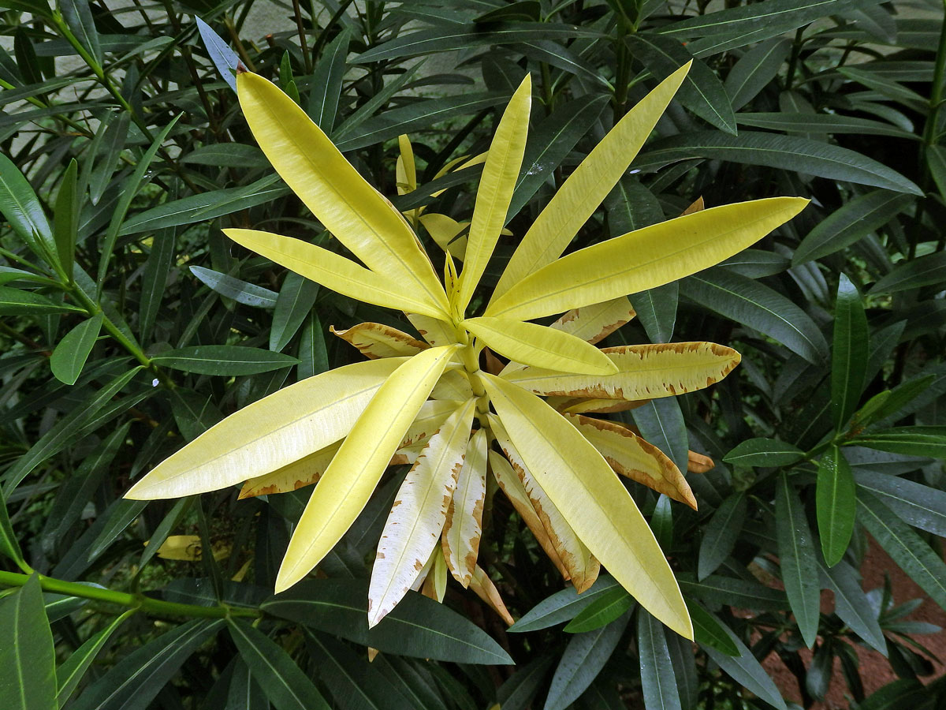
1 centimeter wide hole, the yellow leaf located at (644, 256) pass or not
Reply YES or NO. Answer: NO.
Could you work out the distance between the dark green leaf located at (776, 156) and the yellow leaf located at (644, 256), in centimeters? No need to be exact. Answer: 16
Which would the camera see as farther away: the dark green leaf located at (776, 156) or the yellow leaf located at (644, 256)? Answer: dark green leaf
